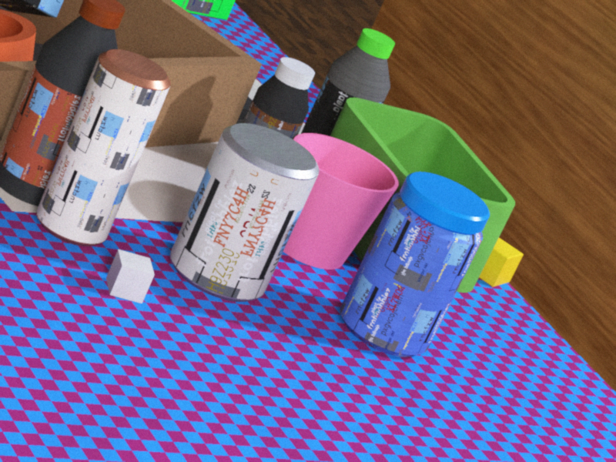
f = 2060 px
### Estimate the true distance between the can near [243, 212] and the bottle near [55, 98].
The segment joining the can near [243, 212] and the bottle near [55, 98] has a length of 0.16 metres.

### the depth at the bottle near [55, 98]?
Looking through the camera, the bottle near [55, 98] is about 1.45 metres away.

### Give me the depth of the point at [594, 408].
The point at [594, 408] has a depth from the camera of 1.57 metres.

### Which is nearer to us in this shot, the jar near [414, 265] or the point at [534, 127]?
Of the point at [534, 127] and the jar near [414, 265], the one nearer the lens is the jar near [414, 265].

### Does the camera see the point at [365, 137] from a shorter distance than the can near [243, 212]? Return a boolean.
False

